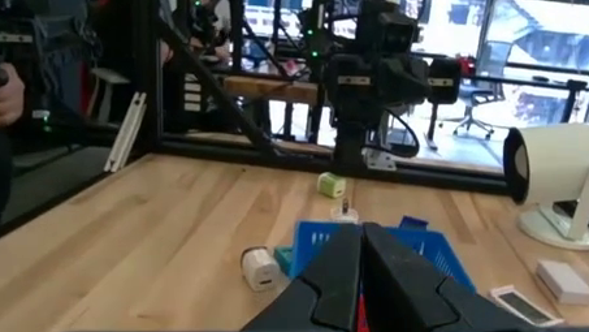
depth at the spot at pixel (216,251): 18.7 in.
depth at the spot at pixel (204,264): 17.7 in.
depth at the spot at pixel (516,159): 22.1 in.
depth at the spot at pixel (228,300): 15.6 in.
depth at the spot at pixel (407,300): 2.7 in.
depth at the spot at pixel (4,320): 14.0 in.
